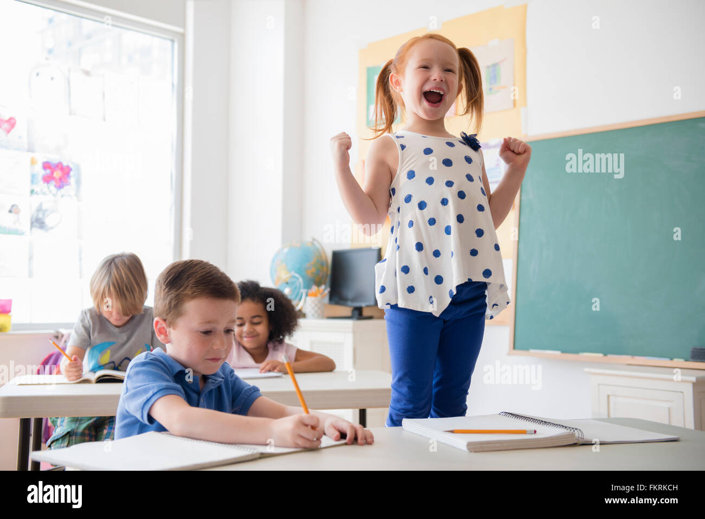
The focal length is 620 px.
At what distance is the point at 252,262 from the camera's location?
14.8 ft

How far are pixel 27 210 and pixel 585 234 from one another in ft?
10.7

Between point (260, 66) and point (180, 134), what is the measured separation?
2.58 feet

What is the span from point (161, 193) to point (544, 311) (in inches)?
114

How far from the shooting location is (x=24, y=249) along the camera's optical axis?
12.5 feet

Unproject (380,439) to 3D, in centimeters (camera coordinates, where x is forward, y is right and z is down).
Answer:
(90, 4, 26)

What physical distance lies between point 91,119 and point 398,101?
125 inches

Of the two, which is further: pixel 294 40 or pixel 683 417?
pixel 294 40

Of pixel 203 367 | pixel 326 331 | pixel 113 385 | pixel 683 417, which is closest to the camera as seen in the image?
pixel 203 367

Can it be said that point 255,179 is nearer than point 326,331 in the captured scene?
No

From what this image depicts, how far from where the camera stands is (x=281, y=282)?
404 centimetres

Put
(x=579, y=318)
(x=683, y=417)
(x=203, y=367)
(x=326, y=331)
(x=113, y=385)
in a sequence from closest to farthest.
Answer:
1. (x=203, y=367)
2. (x=113, y=385)
3. (x=683, y=417)
4. (x=579, y=318)
5. (x=326, y=331)

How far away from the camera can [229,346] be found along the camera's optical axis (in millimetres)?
1129

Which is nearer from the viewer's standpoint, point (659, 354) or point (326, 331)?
point (659, 354)

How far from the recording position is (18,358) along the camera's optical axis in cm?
351

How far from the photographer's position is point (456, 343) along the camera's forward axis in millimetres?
1330

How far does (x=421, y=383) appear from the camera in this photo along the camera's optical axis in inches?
50.1

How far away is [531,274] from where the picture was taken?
311cm

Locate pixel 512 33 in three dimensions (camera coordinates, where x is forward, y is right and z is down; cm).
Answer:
(336, 88, -123)

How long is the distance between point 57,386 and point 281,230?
8.76ft

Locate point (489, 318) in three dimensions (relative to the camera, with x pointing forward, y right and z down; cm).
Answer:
(151, 34, 14)

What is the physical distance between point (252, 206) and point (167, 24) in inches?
57.6

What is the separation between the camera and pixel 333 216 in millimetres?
4301
